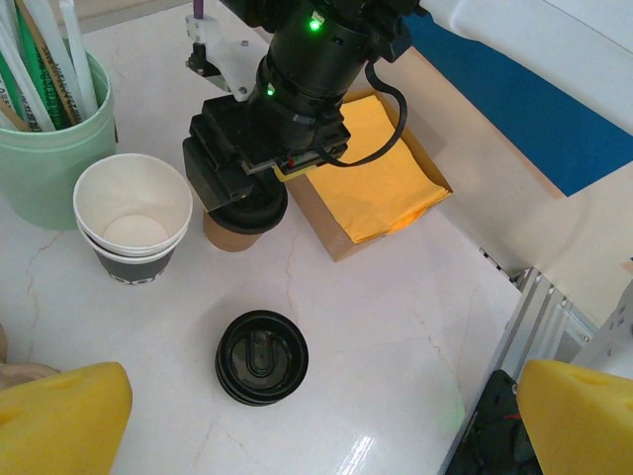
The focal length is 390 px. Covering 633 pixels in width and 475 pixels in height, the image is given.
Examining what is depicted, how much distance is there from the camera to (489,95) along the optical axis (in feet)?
1.785

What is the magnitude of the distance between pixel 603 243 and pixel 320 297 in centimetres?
42.9

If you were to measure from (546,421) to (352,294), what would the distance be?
415mm

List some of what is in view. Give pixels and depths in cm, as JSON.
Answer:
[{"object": "table", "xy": [345, 446], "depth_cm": 41.6}]

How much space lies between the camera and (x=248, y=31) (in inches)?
25.04

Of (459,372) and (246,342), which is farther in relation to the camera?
(459,372)

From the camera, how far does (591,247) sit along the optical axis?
1.895 ft

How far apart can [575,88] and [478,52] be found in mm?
415

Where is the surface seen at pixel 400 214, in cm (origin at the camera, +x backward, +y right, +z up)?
(-53.1, 11.3, 3.1)

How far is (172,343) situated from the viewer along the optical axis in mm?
394

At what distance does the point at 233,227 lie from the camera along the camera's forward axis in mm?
373

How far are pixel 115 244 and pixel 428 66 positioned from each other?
497 millimetres

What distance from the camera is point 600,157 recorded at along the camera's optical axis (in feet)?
1.649

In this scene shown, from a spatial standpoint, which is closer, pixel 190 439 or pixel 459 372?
pixel 190 439

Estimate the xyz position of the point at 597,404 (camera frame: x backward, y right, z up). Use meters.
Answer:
(-0.069, 0.051, -0.030)

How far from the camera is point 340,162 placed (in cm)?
33.4

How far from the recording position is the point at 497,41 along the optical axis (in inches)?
6.55

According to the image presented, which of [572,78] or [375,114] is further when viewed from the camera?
[375,114]
